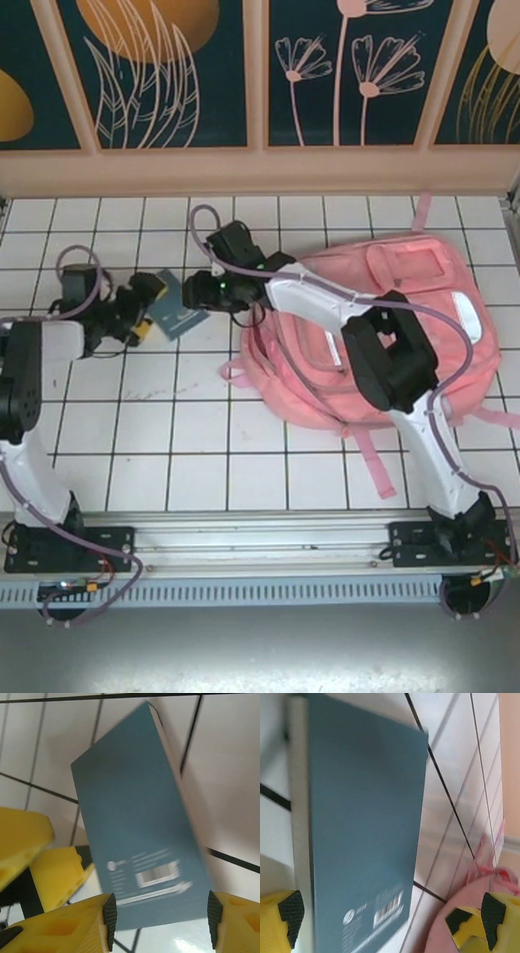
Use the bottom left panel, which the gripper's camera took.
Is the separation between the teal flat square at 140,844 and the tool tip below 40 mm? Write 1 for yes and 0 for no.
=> 0
